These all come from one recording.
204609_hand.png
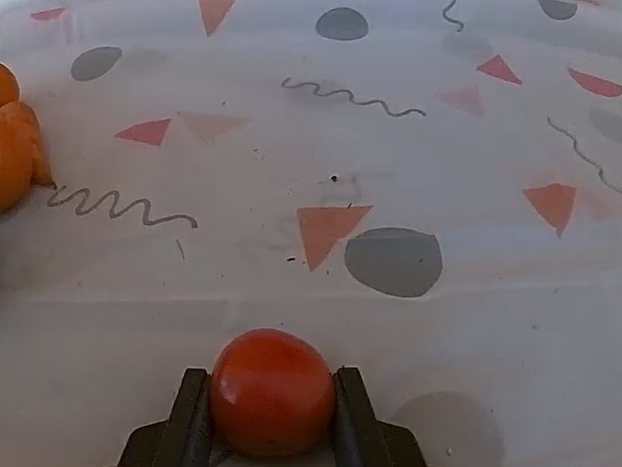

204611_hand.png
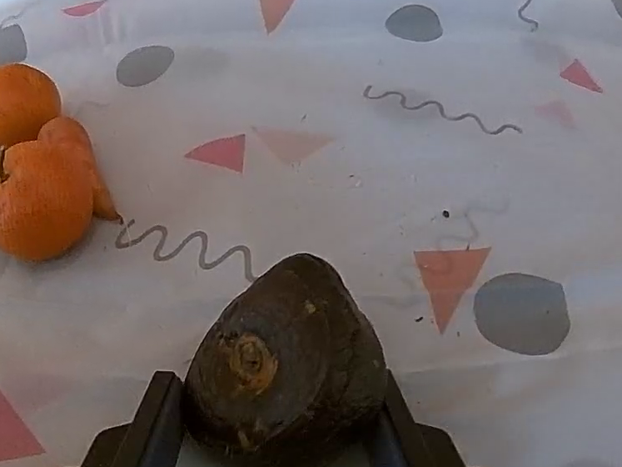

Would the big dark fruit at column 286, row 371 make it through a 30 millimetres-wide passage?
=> no
